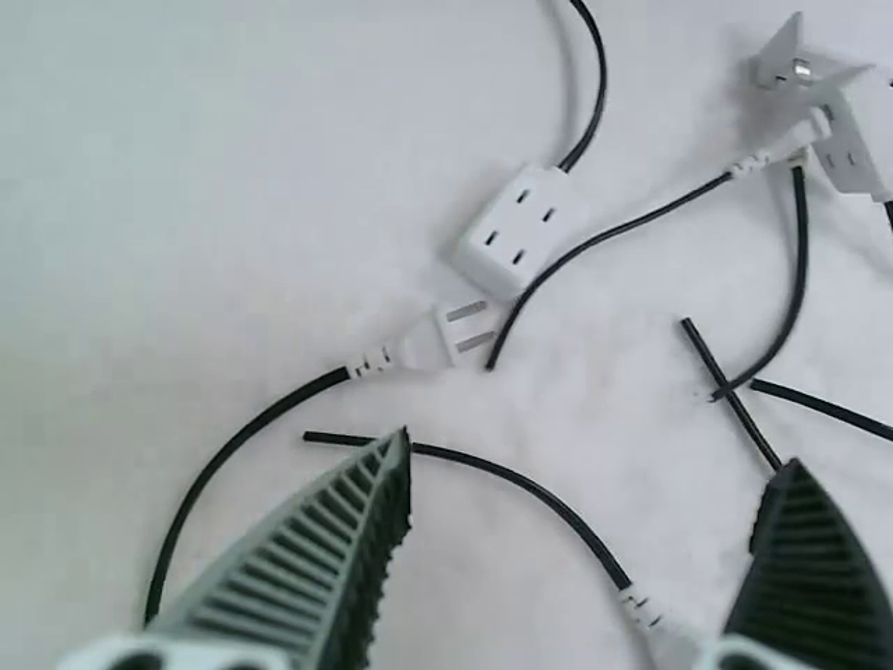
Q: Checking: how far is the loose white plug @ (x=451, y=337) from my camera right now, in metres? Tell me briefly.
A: Along the camera's viewing axis, the loose white plug @ (x=451, y=337) is 0.232m out.
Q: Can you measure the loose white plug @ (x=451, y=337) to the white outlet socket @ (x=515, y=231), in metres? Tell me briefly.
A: The 3D distance between the loose white plug @ (x=451, y=337) and the white outlet socket @ (x=515, y=231) comes to 0.048m.
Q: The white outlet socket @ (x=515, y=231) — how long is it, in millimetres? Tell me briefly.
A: The maximum extent of the white outlet socket @ (x=515, y=231) is roughly 57mm.
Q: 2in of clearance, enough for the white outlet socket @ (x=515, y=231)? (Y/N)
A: Y.
